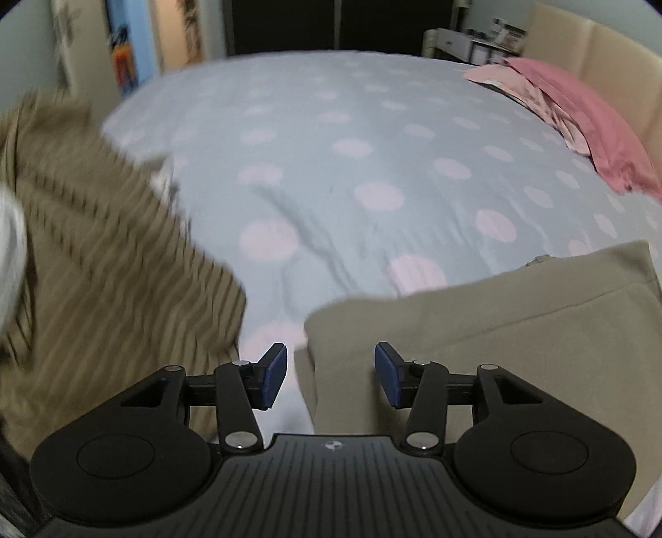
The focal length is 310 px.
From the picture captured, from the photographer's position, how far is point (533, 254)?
37.2cm

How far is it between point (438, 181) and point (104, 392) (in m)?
0.493

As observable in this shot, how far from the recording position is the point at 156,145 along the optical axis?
0.512 meters

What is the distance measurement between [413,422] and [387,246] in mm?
302

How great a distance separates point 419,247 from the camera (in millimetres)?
361

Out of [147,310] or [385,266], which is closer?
[147,310]

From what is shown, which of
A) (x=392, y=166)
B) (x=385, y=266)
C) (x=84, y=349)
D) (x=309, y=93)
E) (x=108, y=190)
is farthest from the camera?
(x=309, y=93)

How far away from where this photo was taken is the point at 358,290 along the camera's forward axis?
12.50 inches

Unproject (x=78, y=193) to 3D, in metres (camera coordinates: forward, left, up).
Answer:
(0.153, 0.174, 0.058)

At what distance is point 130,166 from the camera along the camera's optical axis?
0.227 m

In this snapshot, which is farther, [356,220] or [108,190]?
[356,220]

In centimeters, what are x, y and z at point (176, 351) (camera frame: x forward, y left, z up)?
(21.1, 11.9, -5.6)

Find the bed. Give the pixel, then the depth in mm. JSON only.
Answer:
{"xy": [331, 166], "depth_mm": 459}

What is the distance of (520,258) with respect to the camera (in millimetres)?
363

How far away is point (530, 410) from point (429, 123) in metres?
0.678

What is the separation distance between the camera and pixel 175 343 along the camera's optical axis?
0.699ft

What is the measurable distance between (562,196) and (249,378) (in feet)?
2.152

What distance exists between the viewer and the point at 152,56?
82.28 inches

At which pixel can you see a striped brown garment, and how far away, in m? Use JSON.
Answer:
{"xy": [104, 257], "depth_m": 0.162}
